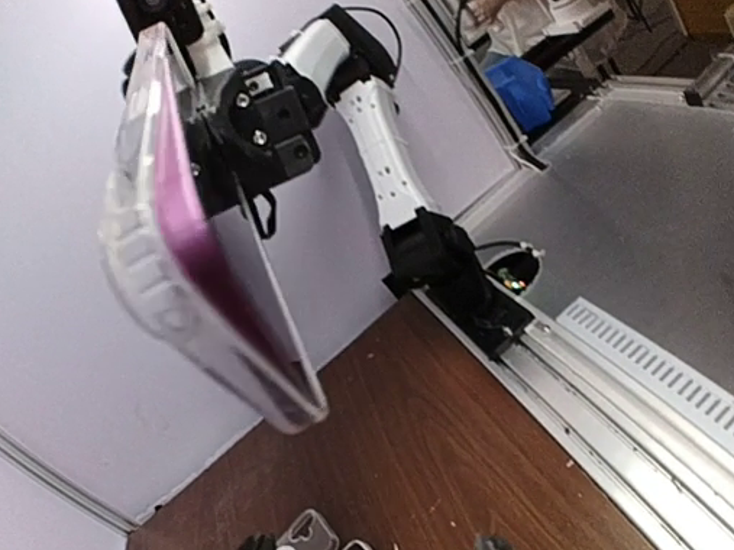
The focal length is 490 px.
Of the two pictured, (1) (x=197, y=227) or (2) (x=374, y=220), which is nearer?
(1) (x=197, y=227)

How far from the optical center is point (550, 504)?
1.162 feet

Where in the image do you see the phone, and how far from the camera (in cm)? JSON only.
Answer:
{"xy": [191, 233], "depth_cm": 7.4}

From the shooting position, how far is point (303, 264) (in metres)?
0.75

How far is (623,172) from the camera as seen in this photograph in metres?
0.60

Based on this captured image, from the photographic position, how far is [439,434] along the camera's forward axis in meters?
0.50

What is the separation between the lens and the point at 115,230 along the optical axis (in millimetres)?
75

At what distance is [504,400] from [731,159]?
1.336 ft

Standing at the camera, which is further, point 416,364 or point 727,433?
point 416,364

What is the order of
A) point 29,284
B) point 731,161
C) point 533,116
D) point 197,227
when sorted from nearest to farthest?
point 197,227 → point 731,161 → point 29,284 → point 533,116

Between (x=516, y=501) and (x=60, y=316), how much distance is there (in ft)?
2.29

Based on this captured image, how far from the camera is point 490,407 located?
1.573 feet

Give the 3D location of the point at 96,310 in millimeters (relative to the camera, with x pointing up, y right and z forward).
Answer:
(-50, -425, 684)

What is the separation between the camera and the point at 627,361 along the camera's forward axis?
1.324ft

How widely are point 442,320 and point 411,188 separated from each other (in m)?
0.19

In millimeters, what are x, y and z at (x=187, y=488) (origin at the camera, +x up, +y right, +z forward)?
(-364, -312, 746)

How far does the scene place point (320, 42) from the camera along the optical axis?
0.50m

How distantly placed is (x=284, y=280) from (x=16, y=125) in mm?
482
